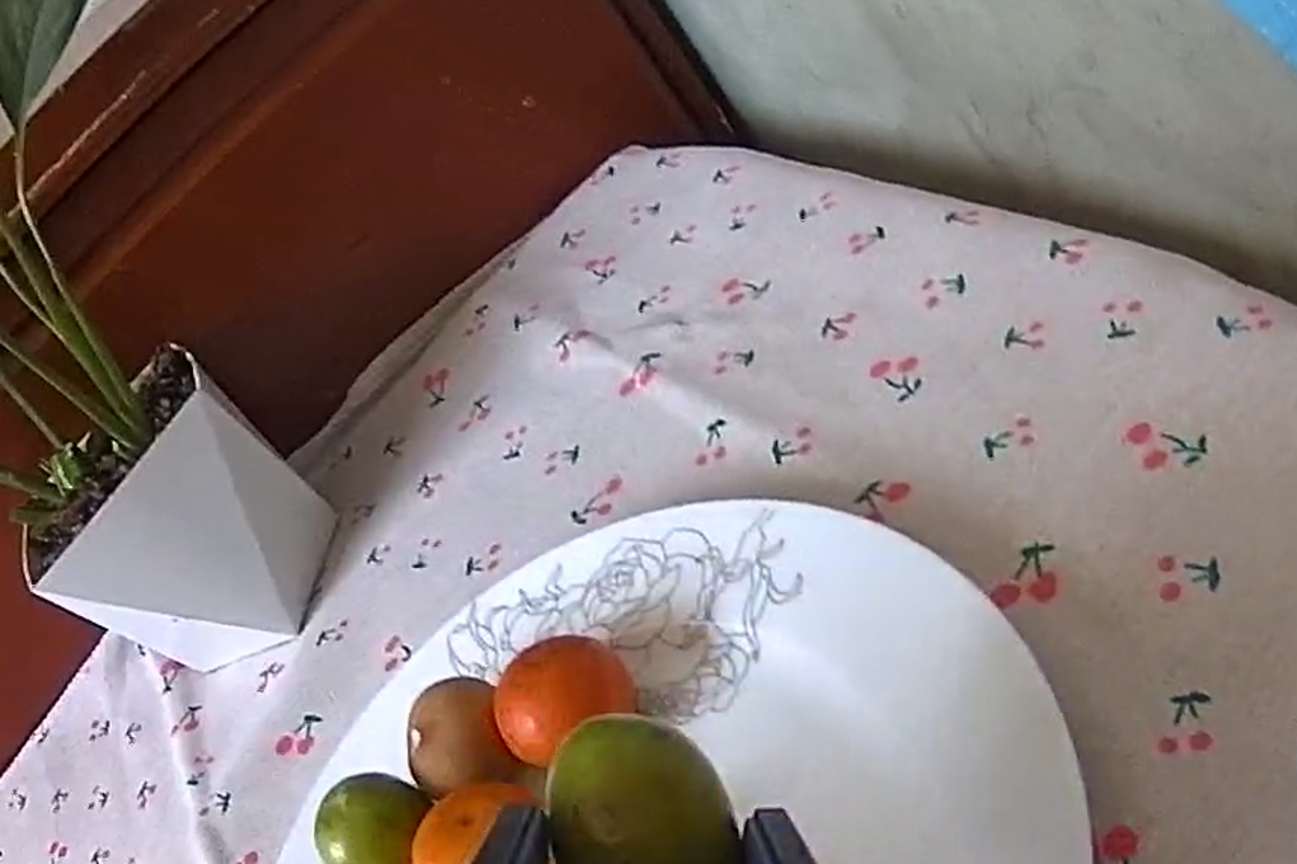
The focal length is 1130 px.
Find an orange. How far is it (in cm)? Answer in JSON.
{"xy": [563, 681], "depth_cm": 24.0}
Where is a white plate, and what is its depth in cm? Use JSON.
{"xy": [841, 674], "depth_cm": 22.6}
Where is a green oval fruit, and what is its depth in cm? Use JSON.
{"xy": [639, 810], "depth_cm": 13.5}
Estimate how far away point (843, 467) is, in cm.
26.8
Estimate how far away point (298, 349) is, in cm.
42.3
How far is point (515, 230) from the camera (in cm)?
44.3
